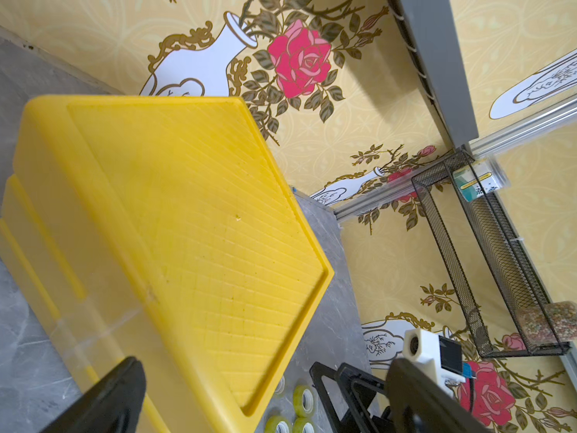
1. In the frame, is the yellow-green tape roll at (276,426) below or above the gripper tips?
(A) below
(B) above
(A)
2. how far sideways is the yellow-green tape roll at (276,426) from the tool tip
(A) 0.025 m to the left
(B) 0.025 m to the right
(B)
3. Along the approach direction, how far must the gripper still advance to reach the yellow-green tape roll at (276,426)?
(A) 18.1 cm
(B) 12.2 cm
(A)
